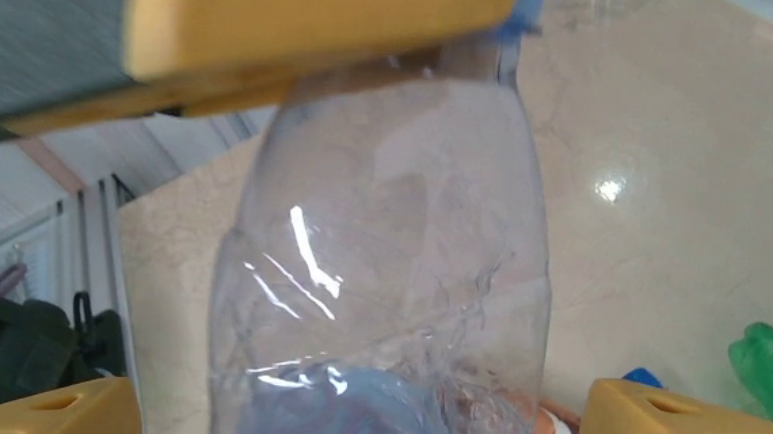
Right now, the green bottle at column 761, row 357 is 0.331 m from the gripper tips.
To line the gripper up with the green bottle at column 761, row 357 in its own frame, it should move 0.239 m right and 0.147 m down.
